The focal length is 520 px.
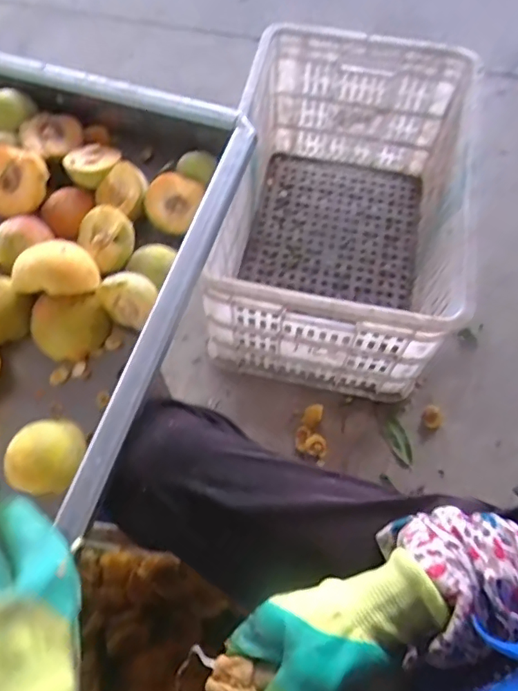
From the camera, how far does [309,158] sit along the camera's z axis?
3.563ft

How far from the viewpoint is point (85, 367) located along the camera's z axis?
1.476ft

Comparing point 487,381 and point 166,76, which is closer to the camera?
point 487,381

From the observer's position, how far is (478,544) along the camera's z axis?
326mm

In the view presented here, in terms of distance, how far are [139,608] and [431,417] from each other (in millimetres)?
538

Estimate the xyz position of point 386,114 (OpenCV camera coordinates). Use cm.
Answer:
(24.1, -43.7, 98.8)

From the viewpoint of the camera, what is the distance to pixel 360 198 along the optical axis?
41.18 inches

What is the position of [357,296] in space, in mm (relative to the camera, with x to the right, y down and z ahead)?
(185, -91, 981)

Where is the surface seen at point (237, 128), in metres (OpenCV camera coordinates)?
(-0.020, -0.211, 0.508)

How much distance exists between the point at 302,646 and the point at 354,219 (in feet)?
2.752

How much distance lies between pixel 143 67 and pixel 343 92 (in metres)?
0.553

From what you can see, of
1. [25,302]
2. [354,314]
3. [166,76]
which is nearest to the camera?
[25,302]

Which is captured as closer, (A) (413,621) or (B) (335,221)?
(A) (413,621)

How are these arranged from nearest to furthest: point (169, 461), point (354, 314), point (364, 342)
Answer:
point (169, 461) < point (354, 314) < point (364, 342)

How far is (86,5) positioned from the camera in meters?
1.329

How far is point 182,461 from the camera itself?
38.1cm

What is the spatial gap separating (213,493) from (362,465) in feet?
1.621

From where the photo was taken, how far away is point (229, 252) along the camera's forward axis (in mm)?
797

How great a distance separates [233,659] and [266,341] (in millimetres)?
487

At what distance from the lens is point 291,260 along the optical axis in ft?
3.259

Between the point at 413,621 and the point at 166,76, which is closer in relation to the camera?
the point at 413,621

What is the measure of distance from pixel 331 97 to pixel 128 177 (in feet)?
1.998

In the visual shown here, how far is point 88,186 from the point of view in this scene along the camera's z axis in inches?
20.39
